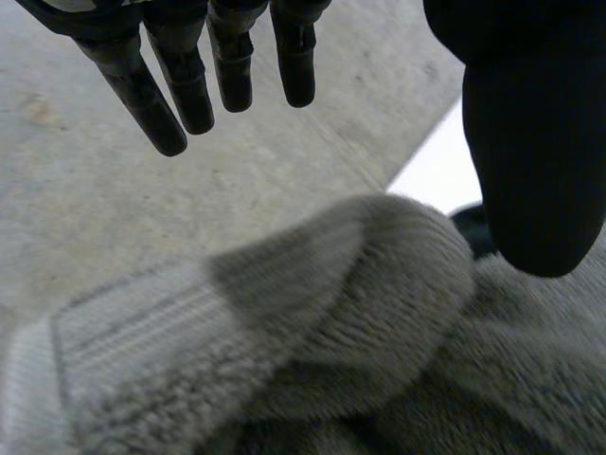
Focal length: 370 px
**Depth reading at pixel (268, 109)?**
20.6 in

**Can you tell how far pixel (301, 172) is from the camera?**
21.5 in

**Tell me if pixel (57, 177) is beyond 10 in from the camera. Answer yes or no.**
yes

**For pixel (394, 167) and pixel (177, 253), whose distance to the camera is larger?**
pixel (394, 167)

